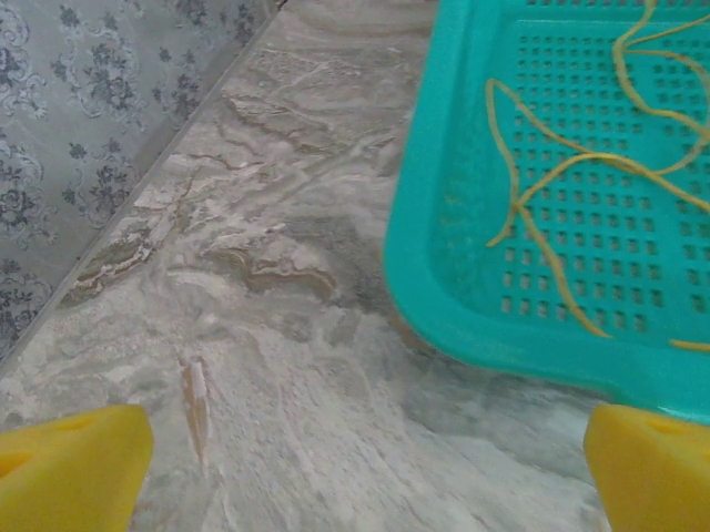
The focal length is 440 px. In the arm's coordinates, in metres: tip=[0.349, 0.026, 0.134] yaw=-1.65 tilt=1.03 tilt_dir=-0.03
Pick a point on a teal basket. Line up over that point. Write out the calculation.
Teal basket: pixel (632, 244)
Where the gripper would land: (390, 490)
Gap right in the picture ≈ 0.136 m
Gap up in the picture ≈ 0.117 m
Picture right, in the arm's axes = (cos(yaw), sin(yaw)) = (cos(-1.65), sin(-1.65)) = (-0.079, -0.997)
Picture up, in the arm's axes = (-sin(yaw), cos(yaw)) = (0.997, -0.079)
Move = gap right × picture right + gap up × picture up = 0.136 × (-0.079, -0.997) + 0.117 × (0.997, -0.079) = (0.106, -0.145) m
Target = tip + move = (0.349, 0.026) + (0.106, -0.145) = (0.455, -0.119) m
Length of the move = √(0.106² + (-0.145)²) = 0.180 m
Lined up before moving (within 0.02 m)? 0.180 ≥ 0.02, so no
